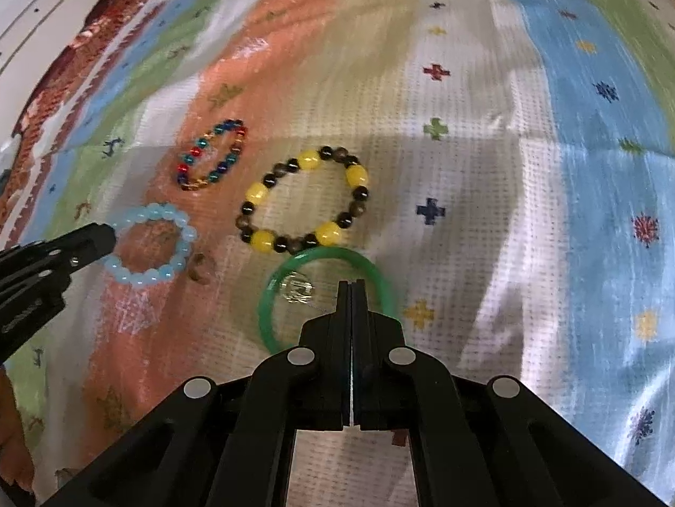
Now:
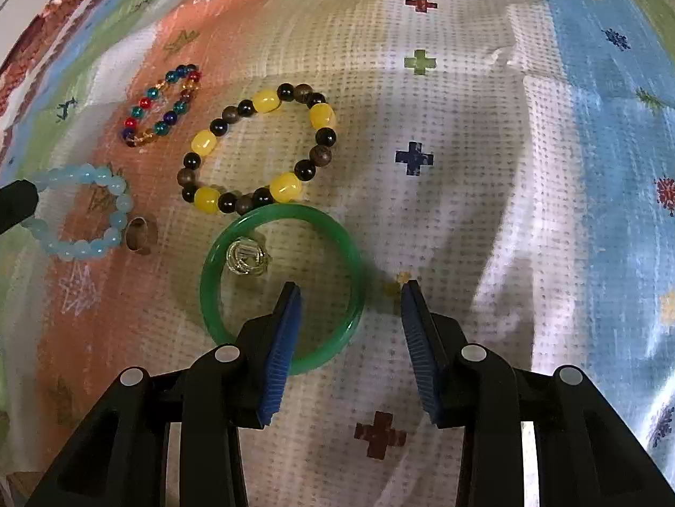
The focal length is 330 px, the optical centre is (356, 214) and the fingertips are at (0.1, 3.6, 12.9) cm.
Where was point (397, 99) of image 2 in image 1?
[417, 161]
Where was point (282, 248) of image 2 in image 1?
[325, 281]
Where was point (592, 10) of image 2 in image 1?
[586, 65]
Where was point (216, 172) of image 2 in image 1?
[268, 218]
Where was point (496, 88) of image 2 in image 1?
[497, 149]
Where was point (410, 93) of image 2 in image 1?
[427, 156]
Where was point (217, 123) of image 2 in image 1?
[268, 178]
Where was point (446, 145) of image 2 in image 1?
[455, 199]
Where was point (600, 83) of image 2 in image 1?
[588, 137]
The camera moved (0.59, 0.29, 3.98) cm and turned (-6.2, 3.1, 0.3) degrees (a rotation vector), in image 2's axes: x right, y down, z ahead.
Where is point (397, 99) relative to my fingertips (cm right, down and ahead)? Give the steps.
Same point in image 1: (417, 161)
Lens distortion: too large to triangulate
Depth by eye ~ 15.2 cm
Right of the camera ~ 2.0 cm
Down from the camera ~ -5.6 cm
Offset = (right, down, depth) - fingertips = (2.0, -5.6, 15.2) - (0.1, 3.6, 12.9) = (1.9, -9.2, 2.3) cm
Between the fingers? no
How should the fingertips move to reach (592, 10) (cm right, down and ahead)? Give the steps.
Same point in image 1: (586, 65)
Lens distortion: too large to triangulate
Depth by eye ~ 15.8 cm
Right of the camera ~ 17.2 cm
Down from the camera ~ -14.8 cm
Offset = (right, down, depth) - fingertips = (17.2, -14.8, 15.8) - (0.1, 3.6, 12.9) = (17.1, -18.4, 2.9) cm
Between the fingers? no
